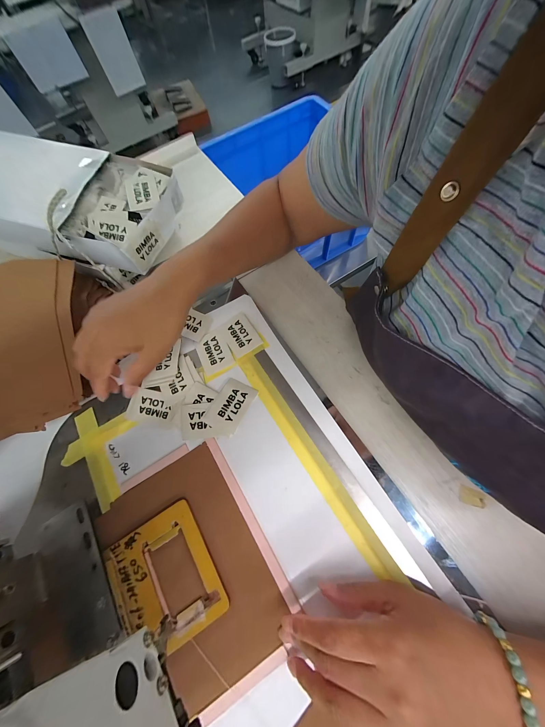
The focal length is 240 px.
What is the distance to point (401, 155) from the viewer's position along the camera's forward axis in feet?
0.553

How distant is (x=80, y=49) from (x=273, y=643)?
2.640 meters

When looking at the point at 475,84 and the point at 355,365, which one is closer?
the point at 475,84

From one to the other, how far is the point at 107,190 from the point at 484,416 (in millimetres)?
525

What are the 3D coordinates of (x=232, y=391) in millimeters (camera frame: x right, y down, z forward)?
(-49, 35, 296)

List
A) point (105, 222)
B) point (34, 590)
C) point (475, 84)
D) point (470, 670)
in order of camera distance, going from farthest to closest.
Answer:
1. point (105, 222)
2. point (34, 590)
3. point (470, 670)
4. point (475, 84)

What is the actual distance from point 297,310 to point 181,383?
19.2cm

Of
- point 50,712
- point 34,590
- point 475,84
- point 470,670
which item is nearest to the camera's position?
point 50,712

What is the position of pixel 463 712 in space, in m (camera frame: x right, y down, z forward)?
(0.123, 0.225, 0.153)

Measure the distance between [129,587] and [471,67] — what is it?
457mm

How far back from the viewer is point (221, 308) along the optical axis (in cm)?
34.5

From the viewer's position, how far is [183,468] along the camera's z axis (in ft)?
0.890

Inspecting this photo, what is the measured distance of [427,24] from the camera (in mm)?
138

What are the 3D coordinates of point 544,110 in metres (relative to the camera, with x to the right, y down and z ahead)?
(0.136, -0.127, 0.119)

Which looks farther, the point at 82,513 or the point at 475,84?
the point at 82,513

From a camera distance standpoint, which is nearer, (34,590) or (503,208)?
(503,208)

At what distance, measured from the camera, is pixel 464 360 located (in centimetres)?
18.7

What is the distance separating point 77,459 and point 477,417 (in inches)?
16.22

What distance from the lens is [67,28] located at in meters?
1.299

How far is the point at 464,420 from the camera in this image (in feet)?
0.632

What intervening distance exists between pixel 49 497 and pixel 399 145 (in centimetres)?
46.9

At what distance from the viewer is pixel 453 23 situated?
127 mm

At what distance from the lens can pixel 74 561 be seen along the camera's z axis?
9.22 inches
